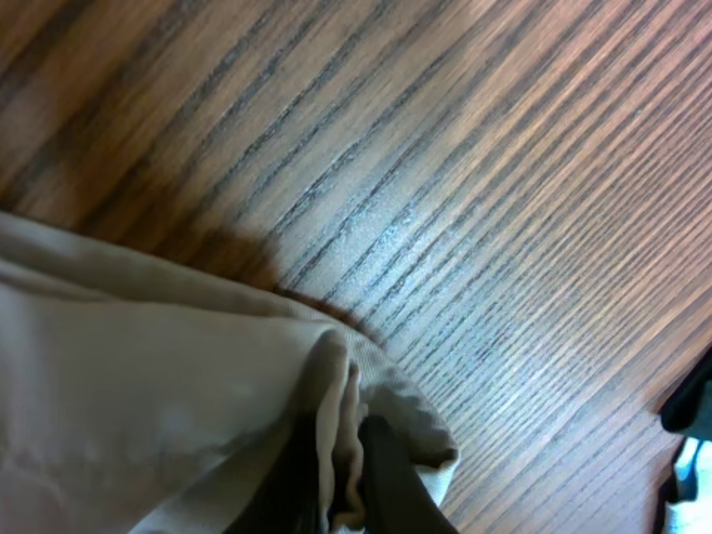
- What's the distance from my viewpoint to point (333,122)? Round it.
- 0.08 metres.
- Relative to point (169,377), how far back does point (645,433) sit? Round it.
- 0.07 metres.
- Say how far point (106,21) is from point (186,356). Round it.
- 0.05 metres.
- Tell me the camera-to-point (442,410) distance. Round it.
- 0.12 metres.
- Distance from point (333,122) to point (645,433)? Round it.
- 0.15 metres.
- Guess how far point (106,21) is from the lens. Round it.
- 0.06 metres.
